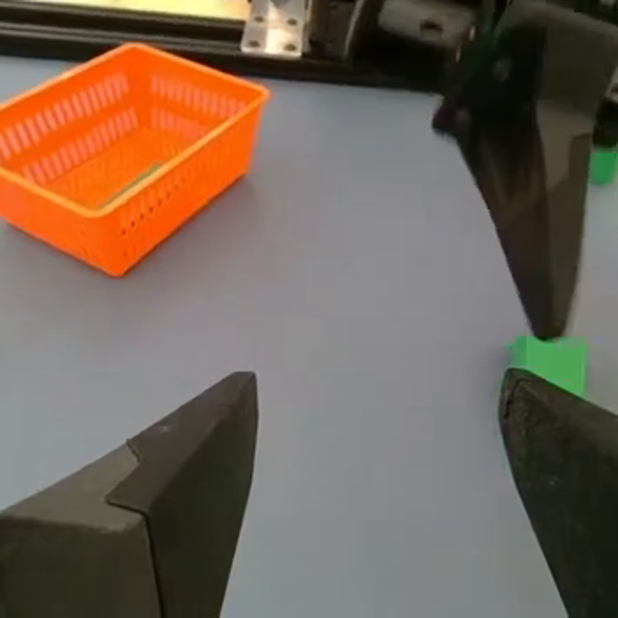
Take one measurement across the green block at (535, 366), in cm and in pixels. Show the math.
Real size ~ 3.5 cm
Edges: (508, 365), (584, 368)
Apparent size = sqrt((584 - 508)**2 + (368 - 365)**2) = 76 px
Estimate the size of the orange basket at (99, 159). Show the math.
Real size ~ 15.1 cm
Edges: (8, 222), (198, 65)
Apparent size = sqrt((198 - 8)**2 + (222 - 65)**2) = 246 px
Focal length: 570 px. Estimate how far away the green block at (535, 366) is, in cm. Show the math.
Depth = focal length * real size / apparent size = 570 * 3.5 / 76 = 26.2 cm
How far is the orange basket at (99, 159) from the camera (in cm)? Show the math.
Depth = focal length * real size / apparent size = 570 * 15.1 / 246 = 35.0 cm
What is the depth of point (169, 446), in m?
0.074
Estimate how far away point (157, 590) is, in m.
0.062
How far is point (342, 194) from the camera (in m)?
0.381
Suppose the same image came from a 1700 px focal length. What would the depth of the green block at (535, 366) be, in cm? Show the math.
Depth = focal length * real size / apparent size = 1700 * 3.5 / 76 = 78.3 cm
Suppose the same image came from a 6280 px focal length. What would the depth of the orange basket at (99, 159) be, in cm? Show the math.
Depth = focal length * real size / apparent size = 6280 * 15.1 / 246 = 385.5 cm
